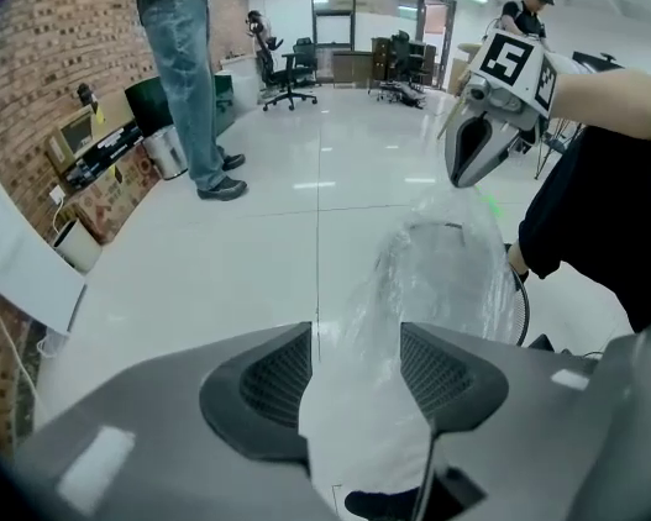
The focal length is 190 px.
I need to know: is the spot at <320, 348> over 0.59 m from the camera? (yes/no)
No

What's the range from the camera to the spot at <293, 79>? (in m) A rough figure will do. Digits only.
1.57

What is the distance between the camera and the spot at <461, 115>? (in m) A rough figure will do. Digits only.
0.16

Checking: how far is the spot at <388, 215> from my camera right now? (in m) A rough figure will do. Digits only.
0.67

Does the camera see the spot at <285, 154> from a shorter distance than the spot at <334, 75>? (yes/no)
Yes

